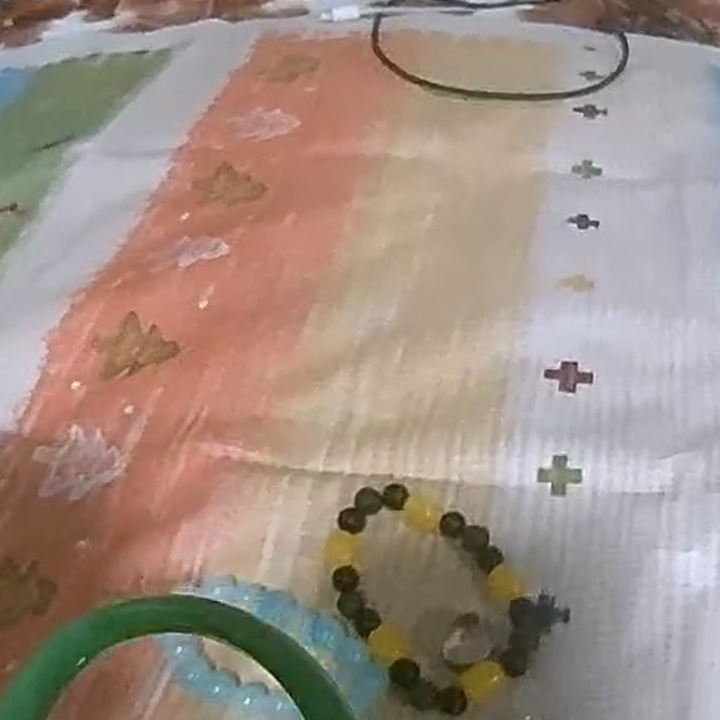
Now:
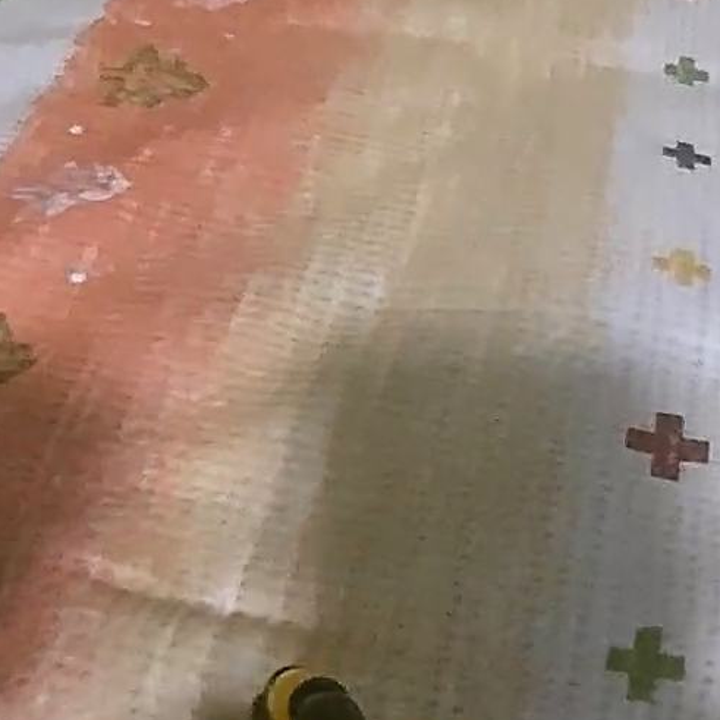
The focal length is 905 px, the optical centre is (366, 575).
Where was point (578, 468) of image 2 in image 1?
[517, 389]
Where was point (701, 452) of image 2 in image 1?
[588, 378]
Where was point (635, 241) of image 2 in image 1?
[549, 272]
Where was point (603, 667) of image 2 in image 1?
[535, 479]
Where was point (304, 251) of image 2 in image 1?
[346, 288]
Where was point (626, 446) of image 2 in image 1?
[544, 377]
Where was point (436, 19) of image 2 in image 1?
[418, 145]
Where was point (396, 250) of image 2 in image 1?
[402, 285]
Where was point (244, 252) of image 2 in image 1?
[309, 290]
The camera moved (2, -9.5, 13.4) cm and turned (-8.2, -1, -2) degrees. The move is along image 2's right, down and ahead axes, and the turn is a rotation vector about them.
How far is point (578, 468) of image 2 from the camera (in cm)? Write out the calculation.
Same point in image 1: (517, 389)
Lens distortion: small
Without the rotation = (517, 389) rotated by (8.2, 1, 2) degrees = (549, 254)
Disparity in y = 254 − 468 = -214 px
Pixels from centre = 254 − 575 = -321 px
Depth = (focal length × move down − pixels from centre × move ahead) / disparity = (905 × (-9.5) − (-321) × 13.4) / (-214) = (-8597.5 − (-4301.4)) / (-214) = -4296.1 / (-214) = 20.1 cm
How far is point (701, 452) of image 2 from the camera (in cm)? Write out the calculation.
Same point in image 1: (588, 378)
Lens distortion: too large to triangulate
Estimated depth ≈ 19.8 cm
